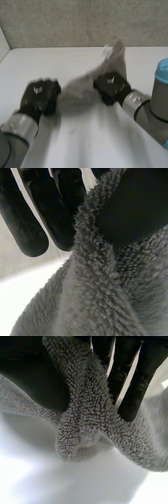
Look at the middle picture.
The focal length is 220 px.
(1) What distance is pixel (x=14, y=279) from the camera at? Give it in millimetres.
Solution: 702
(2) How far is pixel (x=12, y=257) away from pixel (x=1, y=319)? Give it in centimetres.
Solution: 29.5
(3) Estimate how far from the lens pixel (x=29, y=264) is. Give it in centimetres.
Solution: 75.0
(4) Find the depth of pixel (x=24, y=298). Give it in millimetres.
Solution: 530
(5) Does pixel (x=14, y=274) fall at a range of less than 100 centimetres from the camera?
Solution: Yes
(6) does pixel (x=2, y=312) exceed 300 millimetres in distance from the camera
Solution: Yes
